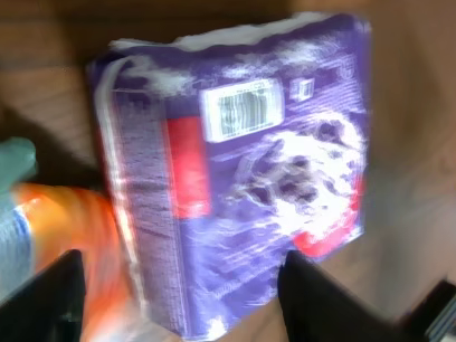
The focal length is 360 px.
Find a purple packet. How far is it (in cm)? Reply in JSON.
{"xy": [231, 106], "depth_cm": 12.7}
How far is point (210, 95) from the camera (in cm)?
12.1
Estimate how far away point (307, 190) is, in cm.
15.8
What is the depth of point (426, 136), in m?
0.36
